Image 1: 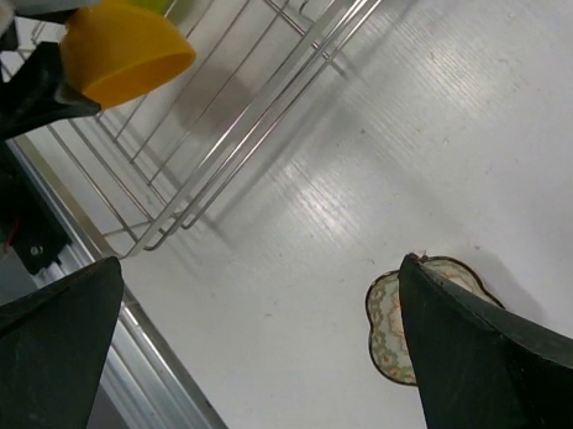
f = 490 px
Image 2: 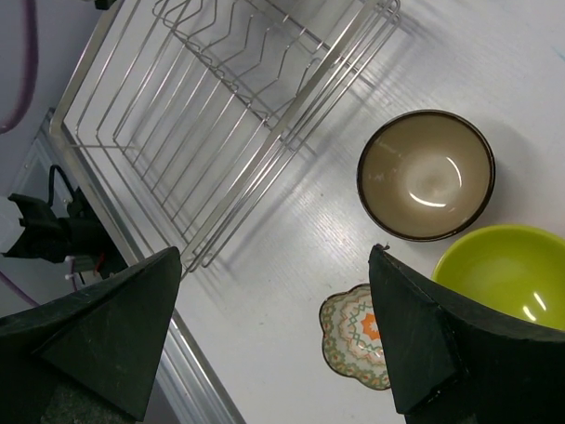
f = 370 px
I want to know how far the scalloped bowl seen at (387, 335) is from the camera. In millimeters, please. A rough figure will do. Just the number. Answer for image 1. 367
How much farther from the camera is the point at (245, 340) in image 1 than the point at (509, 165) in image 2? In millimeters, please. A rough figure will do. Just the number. 119
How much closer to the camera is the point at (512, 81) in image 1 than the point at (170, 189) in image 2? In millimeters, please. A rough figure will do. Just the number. 207
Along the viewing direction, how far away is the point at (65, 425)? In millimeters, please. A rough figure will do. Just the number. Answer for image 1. 110
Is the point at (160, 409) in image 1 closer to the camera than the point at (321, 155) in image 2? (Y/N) N
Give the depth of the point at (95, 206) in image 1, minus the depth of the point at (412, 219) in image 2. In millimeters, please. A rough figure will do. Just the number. 164
